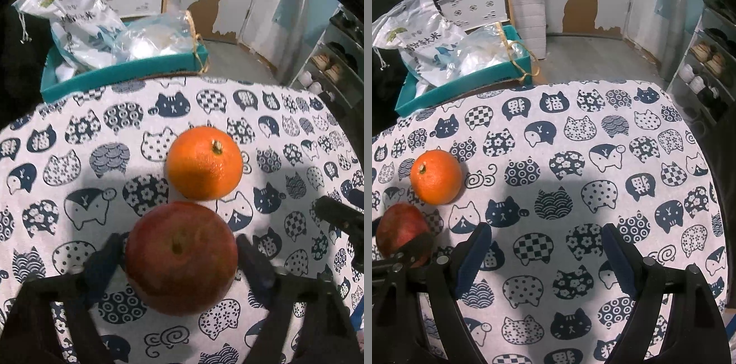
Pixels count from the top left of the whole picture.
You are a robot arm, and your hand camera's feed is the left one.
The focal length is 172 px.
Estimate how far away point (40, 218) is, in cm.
11.7
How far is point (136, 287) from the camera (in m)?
0.083
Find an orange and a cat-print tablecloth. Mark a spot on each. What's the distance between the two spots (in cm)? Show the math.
Orange: at (204, 162), depth: about 11.5 cm
Cat-print tablecloth: at (66, 168), depth: about 14.0 cm
Gap in the image plane: about 12.5 cm
Depth gap = 14.0 - 11.5 = 2.5 cm
Total distance = sqrt(gap in the image plane^2 + depth gap^2) = sqrt(12.5^2 + 2.5^2) = 12.7 cm
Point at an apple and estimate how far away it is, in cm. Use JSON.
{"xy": [180, 256], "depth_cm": 7.9}
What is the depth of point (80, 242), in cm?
12.3
